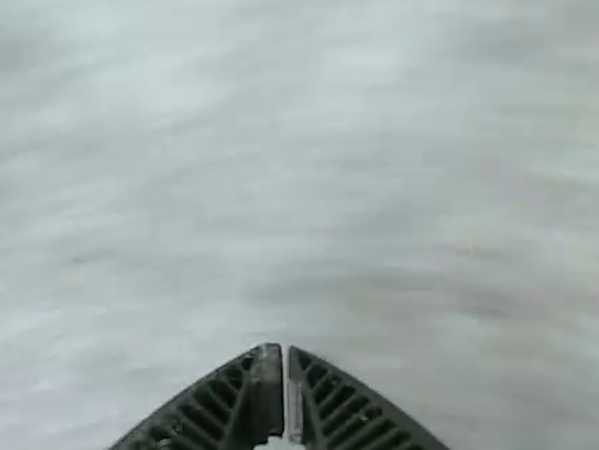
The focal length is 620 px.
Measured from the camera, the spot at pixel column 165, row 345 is 137 mm away.
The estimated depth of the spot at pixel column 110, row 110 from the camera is 130 mm.
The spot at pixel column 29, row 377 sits 135 mm from the camera.
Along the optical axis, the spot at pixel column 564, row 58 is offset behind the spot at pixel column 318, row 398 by 29 mm.
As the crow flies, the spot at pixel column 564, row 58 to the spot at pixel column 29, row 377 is 136 mm.
